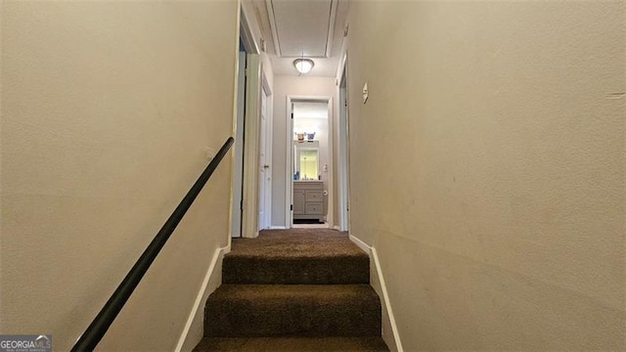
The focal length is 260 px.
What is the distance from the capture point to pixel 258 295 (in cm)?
161

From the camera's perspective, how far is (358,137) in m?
2.30

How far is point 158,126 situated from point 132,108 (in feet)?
0.54

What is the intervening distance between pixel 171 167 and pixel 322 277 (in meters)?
1.25

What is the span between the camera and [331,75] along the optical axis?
444cm

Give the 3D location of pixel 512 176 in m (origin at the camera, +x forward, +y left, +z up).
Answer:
(0.59, -0.45, 0.00)

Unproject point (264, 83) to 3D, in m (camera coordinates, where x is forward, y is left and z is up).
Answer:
(3.74, 0.70, 1.33)

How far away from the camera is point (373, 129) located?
180 centimetres

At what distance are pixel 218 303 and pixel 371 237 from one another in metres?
1.07

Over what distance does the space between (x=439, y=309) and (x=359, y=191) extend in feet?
4.50

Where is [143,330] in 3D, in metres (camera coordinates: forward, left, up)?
(0.95, 0.62, -0.57)

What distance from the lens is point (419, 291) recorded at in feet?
3.57

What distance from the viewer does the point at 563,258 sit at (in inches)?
18.9

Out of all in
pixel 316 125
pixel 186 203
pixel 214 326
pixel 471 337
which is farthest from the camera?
pixel 316 125

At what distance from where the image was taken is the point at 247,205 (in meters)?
2.87

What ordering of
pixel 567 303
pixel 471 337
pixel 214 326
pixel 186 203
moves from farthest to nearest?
pixel 214 326, pixel 186 203, pixel 471 337, pixel 567 303

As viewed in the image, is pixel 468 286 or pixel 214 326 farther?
pixel 214 326

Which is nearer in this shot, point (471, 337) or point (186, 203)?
point (471, 337)

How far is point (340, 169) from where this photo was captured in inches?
152

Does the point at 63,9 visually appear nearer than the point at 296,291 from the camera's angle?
Yes

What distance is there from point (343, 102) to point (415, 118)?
9.58 ft

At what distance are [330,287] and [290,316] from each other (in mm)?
349

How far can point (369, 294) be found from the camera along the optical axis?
5.33 feet
